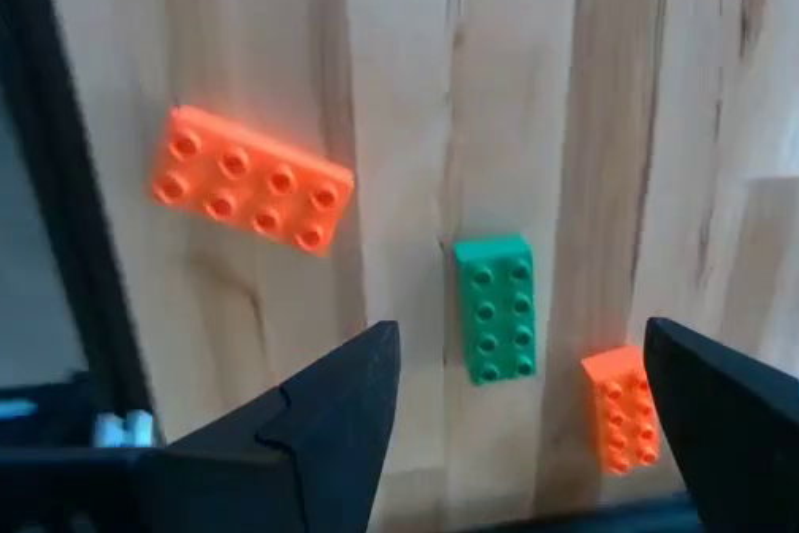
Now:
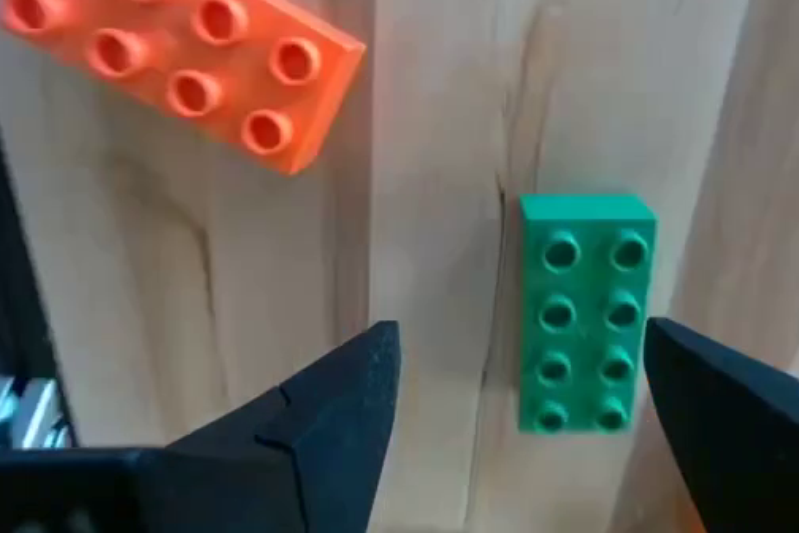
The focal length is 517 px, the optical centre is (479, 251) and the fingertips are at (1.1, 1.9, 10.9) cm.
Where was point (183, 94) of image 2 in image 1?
[260, 222]
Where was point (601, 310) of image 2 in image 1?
[509, 305]
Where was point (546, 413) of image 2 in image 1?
[486, 370]
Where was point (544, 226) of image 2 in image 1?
[470, 263]
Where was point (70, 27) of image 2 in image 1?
[193, 194]
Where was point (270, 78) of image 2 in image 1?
[310, 208]
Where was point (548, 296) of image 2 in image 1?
[479, 303]
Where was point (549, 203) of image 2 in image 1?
[471, 249]
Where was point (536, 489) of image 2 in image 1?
[486, 423]
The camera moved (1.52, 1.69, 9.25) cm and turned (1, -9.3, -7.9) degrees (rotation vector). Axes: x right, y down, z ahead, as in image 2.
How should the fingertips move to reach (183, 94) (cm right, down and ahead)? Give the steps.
Match in image 1: (260, 222)
Lens distortion: small
Without the rotation = (260, 222) rotated by (-1, 9.3, 7.9) degrees = (358, 210)
Parallax in x = 358 - 183 = 175 px
Pixels from centre = 358 - 479 = -121 px
Depth = (focal length · move right - pixels from centre · move ahead) / parallax = (517 · 1.52 - (-121) · 9.25) / 175 = (785.84 - (-1119.25)) / 175 = 1905.09 / 175 = 10.9 cm
Right of the camera = (x - centre x) · depth / focal length = (183 - 479) · 10.9 / 517 = -6.2 cm
Down from the camera = (y - centre y) · depth / focal length = (94 - 251) · 10.9 / 517 = -3.3 cm
From the fingertips = (right, down, depth) - fingertips = (-6.2, -3.3, 10.9) - (1.1, 1.9, 10.9) = (-7.3, -5.2, 0.0) cm
Between the fingers? no
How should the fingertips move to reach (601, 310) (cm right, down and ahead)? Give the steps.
Match in image 1: (509, 305)
Lens distortion: small
Without the rotation = (509, 305) rotated by (-1, 9.3, 7.9) degrees = (586, 325)
Parallax in x = 586 - 601 = -15 px
Pixels from centre = 586 - 479 = 107 px
Depth = (focal length · move right - pixels from centre · move ahead) / parallax = (517 · 1.52 - 107 · 9.25) / (-15) = (785.84 - 989.75) / (-15) = -203.91 / (-15) = 13.6 cm
Right of the camera = (x - centre x) · depth / focal length = (601 - 479) · 13.6 / 517 = 3.2 cm
Down from the camera = (y - centre y) · depth / focal length = (310 - 251) · 13.6 / 517 = 1.6 cm
From the fingertips = (right, down, depth) - fingertips = (3.2, 1.6, 13.6) - (1.1, 1.9, 10.9) = (2.1, -0.3, 2.7) cm
Between the fingers? no
